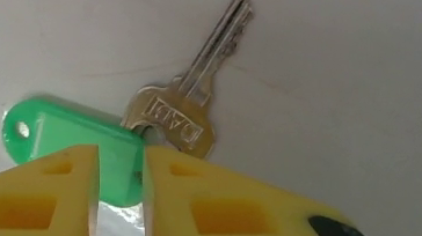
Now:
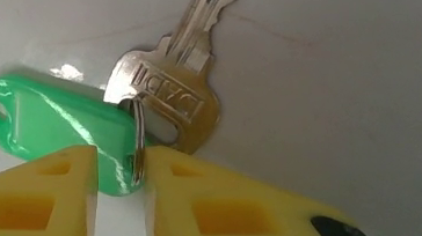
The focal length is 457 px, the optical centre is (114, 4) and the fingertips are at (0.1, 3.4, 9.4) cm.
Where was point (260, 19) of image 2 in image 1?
[253, 70]
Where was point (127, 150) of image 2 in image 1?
[136, 167]
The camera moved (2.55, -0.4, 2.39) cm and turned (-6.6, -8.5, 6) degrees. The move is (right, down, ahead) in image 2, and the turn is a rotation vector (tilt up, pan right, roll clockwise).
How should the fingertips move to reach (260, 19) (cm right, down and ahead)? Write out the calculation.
In image 1: (253, 70)
Lens distortion: small
Corrected for the turn = (253, 70) rotated by (6.6, 8.5, -6) degrees = (333, 0)
Parallax in x = 333 − 260 = 73 px
Pixels from centre = 333 − 114 = 219 px
Depth = (focal length × move right − pixels from centre × move ahead) / parallax = (457 × 2.55 − 219 × 2.39) / 73 = (1165.35 − 523.41) / 73 = 641.94 / 73 = 8.8 cm
Right of the camera = (x − centre x) × depth / focal length = (260 − 114) × 8.8 / 457 = 2.8 cm
Down from the camera = (y − centre y) × depth / focal length = (19 − 4) × 8.8 / 457 = 0.3 cm
Offset = (right, down, depth) − fingertips = (2.8, 0.3, 8.8) − (0.1, 3.4, 9.4) = (2.7, -3.1, -0.6) cm
Would closing now pinch that exact spot? no
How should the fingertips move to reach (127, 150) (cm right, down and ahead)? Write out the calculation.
In image 1: (136, 167)
Lens distortion: small
Corrected for the turn = (136, 167) rotated by (6.6, 8.5, -6) degrees = (217, 106)
Parallax in x = 217 − 127 = 90 px
Pixels from centre = 217 − 114 = 103 px
Depth = (focal length × move right − pixels from centre × move ahead) / parallax = (457 × 2.55 − 103 × 2.39) / 90 = (1165.35 − 246.17) / 90 = 919.18 / 90 = 10.2 cm
Right of the camera = (x − centre x) × depth / focal length = (127 − 114) × 10.2 / 457 = 0.3 cm
Down from the camera = (y − centre y) × depth / focal length = (150 − 4) × 10.2 / 457 = 3.3 cm
Offset = (right, down, depth) − fingertips = (0.3, 3.3, 10.2) − (0.1, 3.4, 9.4) = (0.2, -0.1, 0.8) cm
Would closing now pinch that exact spot? maybe
